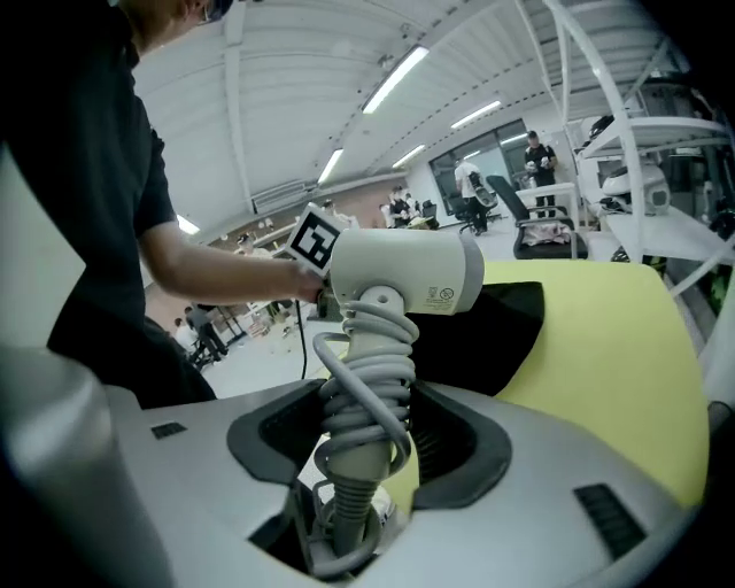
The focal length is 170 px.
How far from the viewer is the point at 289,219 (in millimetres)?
4054

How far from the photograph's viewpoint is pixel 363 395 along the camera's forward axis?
0.244 ft

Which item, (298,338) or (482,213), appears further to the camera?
(482,213)

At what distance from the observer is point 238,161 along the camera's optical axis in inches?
68.28

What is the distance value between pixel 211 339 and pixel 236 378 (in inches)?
60.40

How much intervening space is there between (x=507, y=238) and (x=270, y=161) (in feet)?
14.708

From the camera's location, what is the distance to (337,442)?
7.1 centimetres

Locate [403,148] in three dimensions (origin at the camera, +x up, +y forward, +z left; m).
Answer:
(4.166, 3.994, -0.962)

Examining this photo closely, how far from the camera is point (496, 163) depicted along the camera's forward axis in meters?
3.502

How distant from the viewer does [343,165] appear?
400.8 centimetres

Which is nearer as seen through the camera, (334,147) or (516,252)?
(516,252)

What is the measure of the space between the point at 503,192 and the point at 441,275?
1329mm

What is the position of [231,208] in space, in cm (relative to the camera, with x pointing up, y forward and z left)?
(195.1, 301.4, 304.2)

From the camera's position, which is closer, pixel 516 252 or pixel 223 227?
pixel 516 252

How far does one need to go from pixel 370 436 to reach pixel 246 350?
12.072 ft

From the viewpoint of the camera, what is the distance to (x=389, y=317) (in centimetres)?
10.3

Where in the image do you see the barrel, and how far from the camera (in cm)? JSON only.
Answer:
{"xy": [402, 271], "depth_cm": 11.5}

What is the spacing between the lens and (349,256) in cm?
11.6
